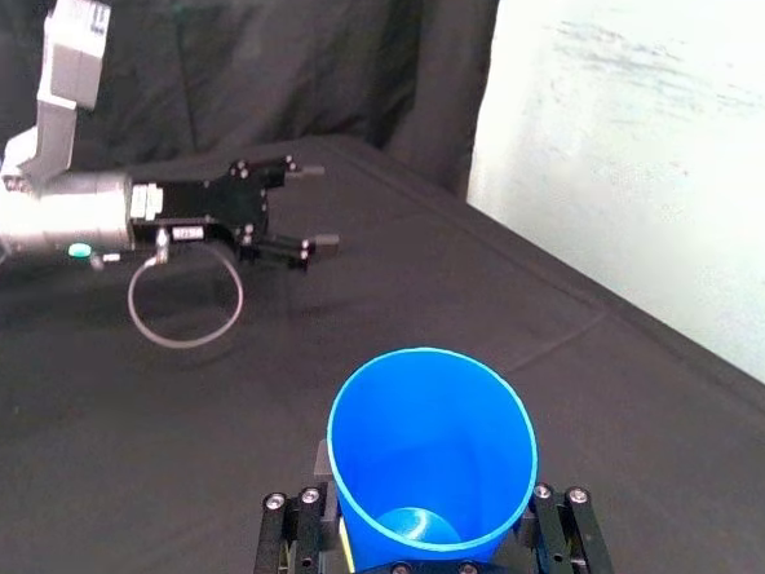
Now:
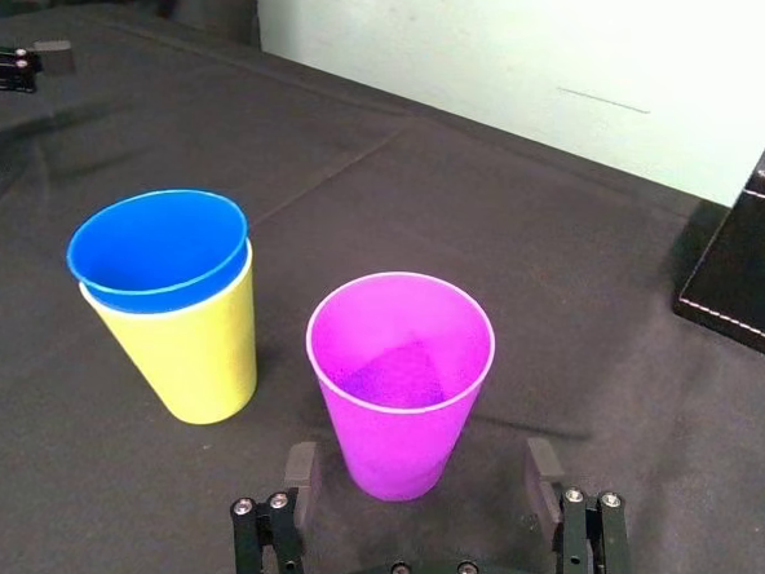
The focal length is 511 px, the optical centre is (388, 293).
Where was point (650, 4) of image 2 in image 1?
out of view
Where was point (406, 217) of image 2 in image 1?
[588, 433]
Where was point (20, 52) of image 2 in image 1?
[304, 244]
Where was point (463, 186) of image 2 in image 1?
[649, 407]
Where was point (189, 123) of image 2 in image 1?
[400, 278]
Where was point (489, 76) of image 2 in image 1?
[683, 252]
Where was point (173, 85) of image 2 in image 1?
[391, 233]
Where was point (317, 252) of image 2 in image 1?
hidden
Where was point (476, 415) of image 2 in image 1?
out of view
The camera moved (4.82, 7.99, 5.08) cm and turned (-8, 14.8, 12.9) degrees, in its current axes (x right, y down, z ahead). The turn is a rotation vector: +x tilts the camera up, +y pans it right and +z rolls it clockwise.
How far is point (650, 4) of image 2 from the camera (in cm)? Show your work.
In image 1: out of view, so can't triangulate
Depth by eye: about 57.9 cm
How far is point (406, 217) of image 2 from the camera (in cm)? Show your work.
In image 1: (588, 433)
Lens distortion: small
Corrected for the turn = (588, 433) rotated by (8, -14.8, -12.9) degrees = (461, 323)
Shift in y = 323 - 217 = 106 px
Pixels from centre = 323 - 293 = 30 px
Depth = (focal length * move down - pixels from centre * move ahead) / shift = (511 * 7.99 - 30 * 5.08) / 106 = (4082.89 - 152.4) / 106 = 3930.49 / 106 = 37.1 cm
